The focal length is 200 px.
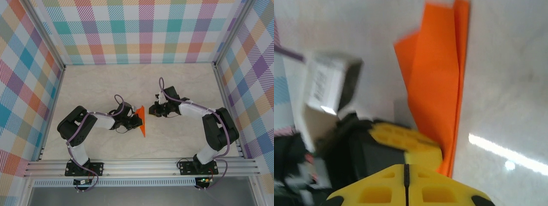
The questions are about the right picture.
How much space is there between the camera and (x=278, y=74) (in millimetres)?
597

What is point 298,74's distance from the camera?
460mm

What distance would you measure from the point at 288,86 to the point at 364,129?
51.9cm

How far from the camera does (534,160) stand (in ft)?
0.40

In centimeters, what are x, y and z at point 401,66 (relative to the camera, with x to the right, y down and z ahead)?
(-1.0, -3.5, 18.6)

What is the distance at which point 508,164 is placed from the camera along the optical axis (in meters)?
0.14

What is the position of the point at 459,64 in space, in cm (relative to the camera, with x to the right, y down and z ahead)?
(3.5, -2.8, 14.3)

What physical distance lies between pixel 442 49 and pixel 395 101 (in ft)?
0.28

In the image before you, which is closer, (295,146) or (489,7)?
(489,7)

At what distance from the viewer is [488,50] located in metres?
0.13

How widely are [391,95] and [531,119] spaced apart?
0.437ft

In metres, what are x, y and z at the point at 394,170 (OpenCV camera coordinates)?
(-0.007, 0.028, 0.082)

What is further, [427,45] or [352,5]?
[352,5]

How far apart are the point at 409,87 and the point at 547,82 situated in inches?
3.88

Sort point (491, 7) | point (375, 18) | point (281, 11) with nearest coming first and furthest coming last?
point (491, 7), point (375, 18), point (281, 11)

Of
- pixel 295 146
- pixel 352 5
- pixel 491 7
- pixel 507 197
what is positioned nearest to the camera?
pixel 491 7

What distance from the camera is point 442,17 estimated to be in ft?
0.44

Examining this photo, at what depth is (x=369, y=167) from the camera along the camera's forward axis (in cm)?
15.0

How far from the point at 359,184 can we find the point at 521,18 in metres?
0.12

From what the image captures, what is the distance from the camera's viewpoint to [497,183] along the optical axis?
0.14 metres

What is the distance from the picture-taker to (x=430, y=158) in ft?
0.53

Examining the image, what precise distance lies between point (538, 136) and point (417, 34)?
0.373 feet

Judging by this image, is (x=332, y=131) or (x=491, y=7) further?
(x=332, y=131)
